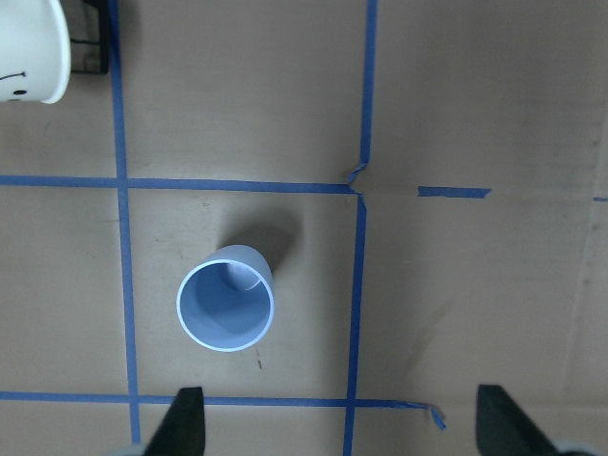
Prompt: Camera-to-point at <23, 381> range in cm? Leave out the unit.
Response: 48.4

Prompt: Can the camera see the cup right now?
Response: yes

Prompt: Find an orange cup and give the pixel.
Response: not in view

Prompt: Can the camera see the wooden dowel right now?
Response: no

